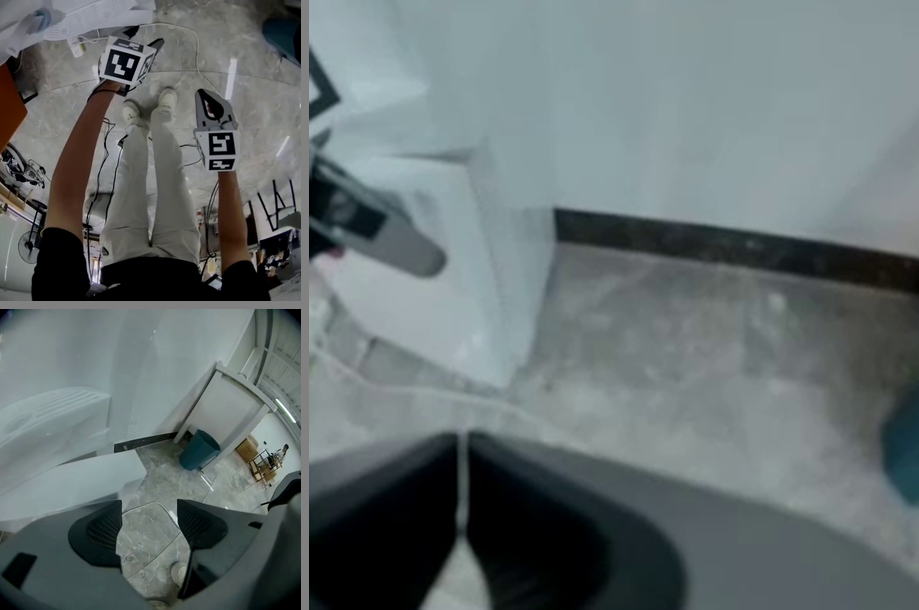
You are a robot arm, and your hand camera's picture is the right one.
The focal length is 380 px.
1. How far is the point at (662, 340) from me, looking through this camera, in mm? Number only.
656
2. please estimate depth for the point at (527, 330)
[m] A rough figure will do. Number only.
0.57
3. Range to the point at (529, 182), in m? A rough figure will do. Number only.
0.49
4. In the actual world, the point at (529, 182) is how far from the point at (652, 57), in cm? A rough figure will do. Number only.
24
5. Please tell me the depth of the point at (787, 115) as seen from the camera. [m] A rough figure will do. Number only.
0.51
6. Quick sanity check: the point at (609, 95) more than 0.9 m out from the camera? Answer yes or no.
No.
